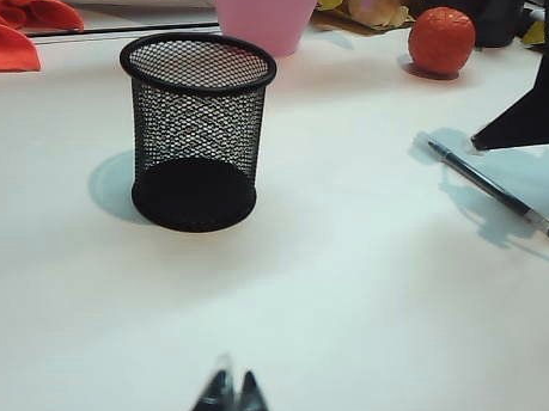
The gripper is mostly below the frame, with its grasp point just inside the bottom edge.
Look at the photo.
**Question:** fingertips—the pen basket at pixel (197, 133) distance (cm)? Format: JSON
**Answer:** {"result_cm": 22.4}

